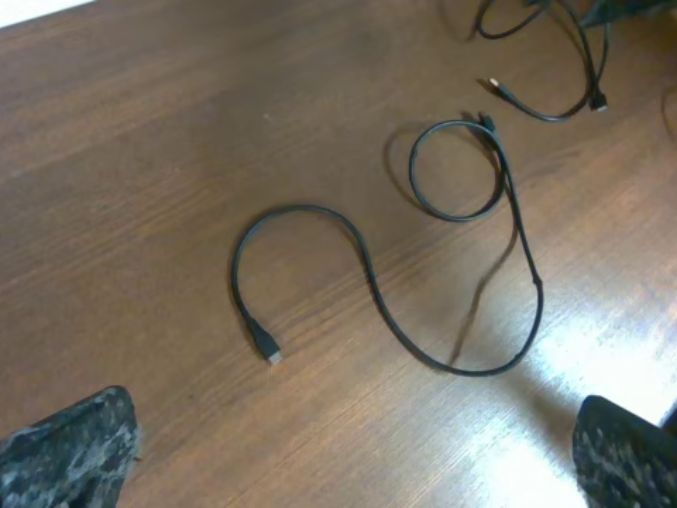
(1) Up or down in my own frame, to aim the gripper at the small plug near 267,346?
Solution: Down.
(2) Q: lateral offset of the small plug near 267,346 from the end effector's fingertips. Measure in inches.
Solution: 3.4 inches to the left.
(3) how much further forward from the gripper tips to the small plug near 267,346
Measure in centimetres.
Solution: About 26.7 centimetres.
